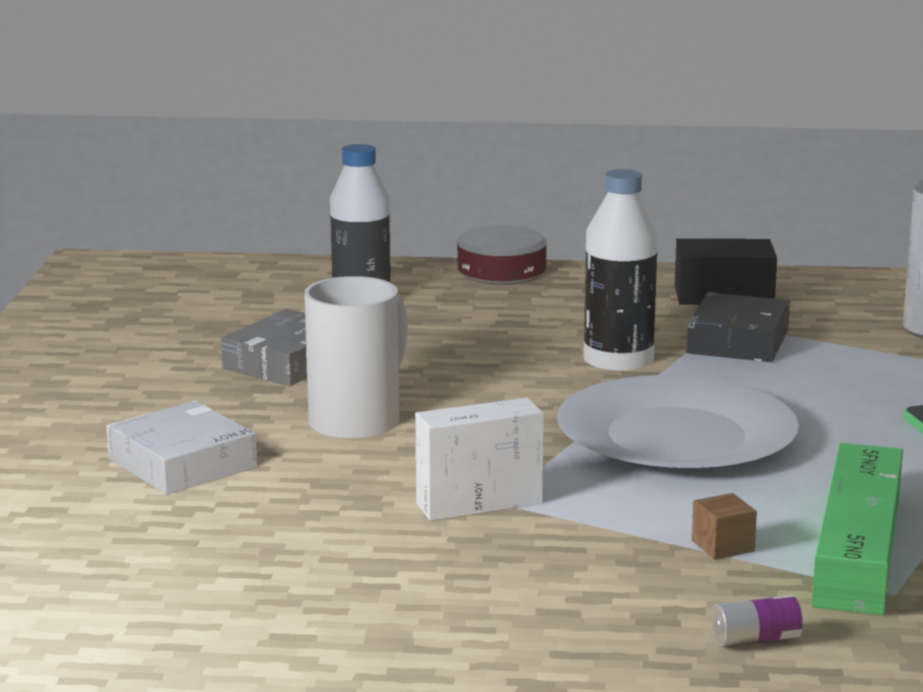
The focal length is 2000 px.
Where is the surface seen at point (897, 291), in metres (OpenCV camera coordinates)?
(0.404, -0.051, 1.853)

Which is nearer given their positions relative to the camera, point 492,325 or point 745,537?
point 745,537

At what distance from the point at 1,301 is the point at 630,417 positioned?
10.658 feet

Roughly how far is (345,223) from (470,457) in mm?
435

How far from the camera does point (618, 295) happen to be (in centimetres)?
164.2

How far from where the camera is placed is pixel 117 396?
5.286 feet

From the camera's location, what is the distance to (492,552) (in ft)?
4.420

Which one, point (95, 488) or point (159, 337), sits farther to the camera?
point (159, 337)

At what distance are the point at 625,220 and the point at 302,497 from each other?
0.381m

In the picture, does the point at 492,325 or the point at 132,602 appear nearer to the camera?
the point at 132,602

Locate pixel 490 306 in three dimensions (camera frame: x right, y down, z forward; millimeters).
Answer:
(27, -36, 1815)

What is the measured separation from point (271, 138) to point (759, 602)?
4853mm

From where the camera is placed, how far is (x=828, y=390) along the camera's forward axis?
162.1 cm

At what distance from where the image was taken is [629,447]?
1503 mm

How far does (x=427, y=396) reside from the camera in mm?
1610

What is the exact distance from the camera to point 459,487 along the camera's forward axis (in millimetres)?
1391

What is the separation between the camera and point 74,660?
47.68 inches
